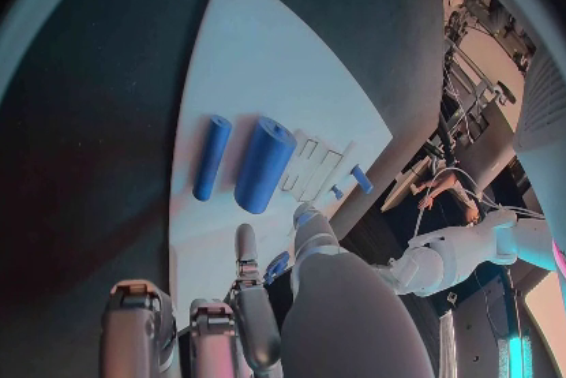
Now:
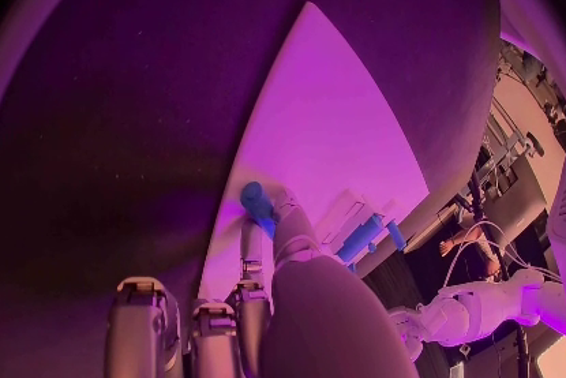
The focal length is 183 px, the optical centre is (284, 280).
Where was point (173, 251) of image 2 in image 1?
[136, 216]
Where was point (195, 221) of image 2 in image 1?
[152, 181]
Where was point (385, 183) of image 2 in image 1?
[339, 125]
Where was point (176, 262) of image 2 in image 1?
[141, 228]
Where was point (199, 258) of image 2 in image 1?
[162, 221]
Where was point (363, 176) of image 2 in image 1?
[312, 117]
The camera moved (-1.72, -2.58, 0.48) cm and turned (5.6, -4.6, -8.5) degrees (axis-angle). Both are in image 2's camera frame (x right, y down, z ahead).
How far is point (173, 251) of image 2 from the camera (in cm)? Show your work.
Match in image 1: (136, 216)
Lens distortion: too large to triangulate
Depth ≈ 11.4 cm
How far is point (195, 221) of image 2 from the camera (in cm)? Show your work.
Match in image 1: (152, 181)
Lens distortion: too large to triangulate
Depth ≈ 10.6 cm
